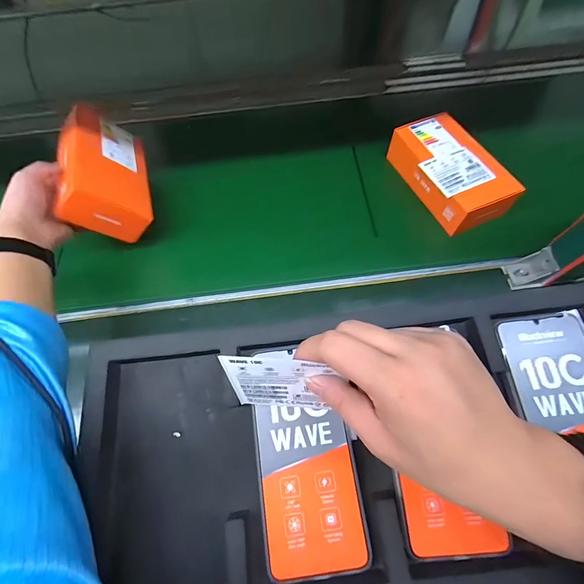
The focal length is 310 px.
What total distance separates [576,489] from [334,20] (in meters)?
1.361

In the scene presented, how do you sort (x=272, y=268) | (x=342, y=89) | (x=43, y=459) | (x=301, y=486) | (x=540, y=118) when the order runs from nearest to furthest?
1. (x=43, y=459)
2. (x=301, y=486)
3. (x=272, y=268)
4. (x=342, y=89)
5. (x=540, y=118)

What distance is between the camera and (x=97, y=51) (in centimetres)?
100.2

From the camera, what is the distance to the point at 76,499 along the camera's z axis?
21.9 cm

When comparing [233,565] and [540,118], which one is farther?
[540,118]

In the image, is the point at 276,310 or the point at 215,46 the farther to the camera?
the point at 215,46

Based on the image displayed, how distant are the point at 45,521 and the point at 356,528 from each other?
20.7cm

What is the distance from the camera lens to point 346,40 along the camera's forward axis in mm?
1064

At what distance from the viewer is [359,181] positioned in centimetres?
53.4

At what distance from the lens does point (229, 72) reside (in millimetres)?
1170

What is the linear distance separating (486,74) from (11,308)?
90.1 centimetres

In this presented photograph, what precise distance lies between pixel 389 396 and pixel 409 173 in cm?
46.3

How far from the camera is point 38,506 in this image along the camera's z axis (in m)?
0.186

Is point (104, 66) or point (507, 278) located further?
point (104, 66)

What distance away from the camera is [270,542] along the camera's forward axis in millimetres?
237

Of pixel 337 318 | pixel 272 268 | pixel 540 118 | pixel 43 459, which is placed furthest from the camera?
pixel 540 118

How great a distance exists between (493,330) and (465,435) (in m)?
0.171

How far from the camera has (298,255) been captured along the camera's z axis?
57.6cm

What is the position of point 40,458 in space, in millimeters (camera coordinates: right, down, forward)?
(-169, 112, 209)

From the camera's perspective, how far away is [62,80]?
1058 millimetres

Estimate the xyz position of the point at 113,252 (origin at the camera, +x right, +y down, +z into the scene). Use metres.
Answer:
(-0.294, -0.066, 0.514)

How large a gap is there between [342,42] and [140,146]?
959 mm

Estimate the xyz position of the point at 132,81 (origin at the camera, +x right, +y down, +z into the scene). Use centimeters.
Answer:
(-55.5, -73.2, 108.4)
